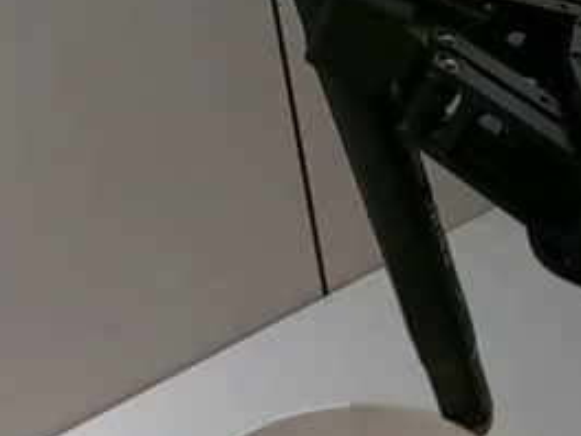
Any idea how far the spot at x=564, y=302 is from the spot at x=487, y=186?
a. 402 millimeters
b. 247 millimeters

a. 402 millimeters

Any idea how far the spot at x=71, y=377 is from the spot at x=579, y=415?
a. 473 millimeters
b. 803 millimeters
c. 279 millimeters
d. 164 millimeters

c. 279 millimeters

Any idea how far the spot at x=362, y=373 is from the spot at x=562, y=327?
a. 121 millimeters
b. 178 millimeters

a. 121 millimeters

